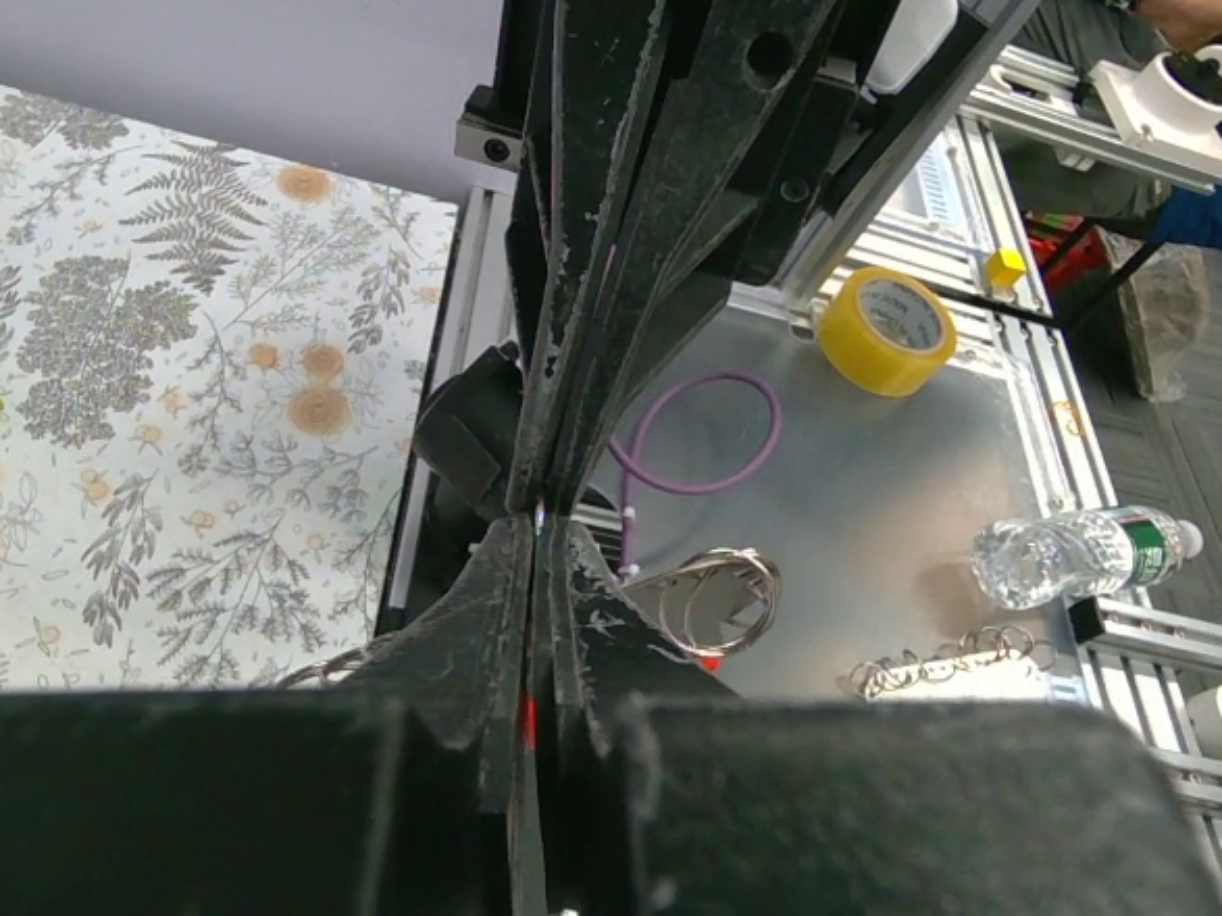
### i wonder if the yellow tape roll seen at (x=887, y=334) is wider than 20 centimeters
no

